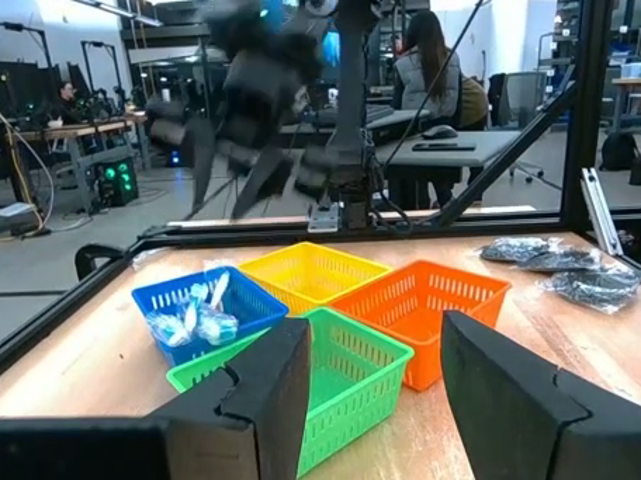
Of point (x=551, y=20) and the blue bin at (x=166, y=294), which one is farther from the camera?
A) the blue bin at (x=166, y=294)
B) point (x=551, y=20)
B)
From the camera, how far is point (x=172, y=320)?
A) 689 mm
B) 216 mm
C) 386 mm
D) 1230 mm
C)
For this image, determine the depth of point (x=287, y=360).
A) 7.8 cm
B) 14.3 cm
A)
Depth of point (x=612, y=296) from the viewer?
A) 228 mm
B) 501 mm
B)
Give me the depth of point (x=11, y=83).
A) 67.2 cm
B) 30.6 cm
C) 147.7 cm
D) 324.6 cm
D)
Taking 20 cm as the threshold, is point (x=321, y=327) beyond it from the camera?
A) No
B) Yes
B)
